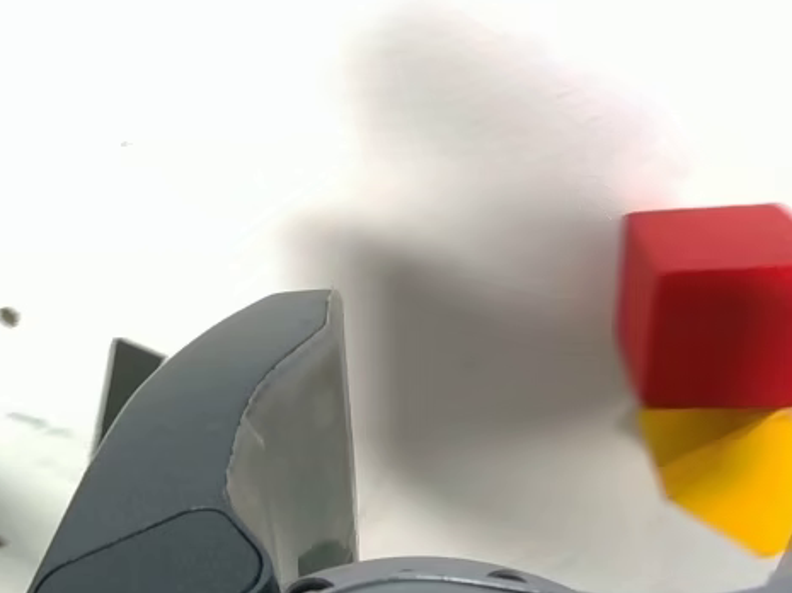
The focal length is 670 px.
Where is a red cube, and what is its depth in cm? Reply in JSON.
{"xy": [726, 288], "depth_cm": 15.3}
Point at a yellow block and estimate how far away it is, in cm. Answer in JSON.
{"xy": [738, 467], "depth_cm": 18.3}
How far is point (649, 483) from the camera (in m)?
0.235
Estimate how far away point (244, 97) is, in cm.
18.8
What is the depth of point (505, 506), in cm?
25.2
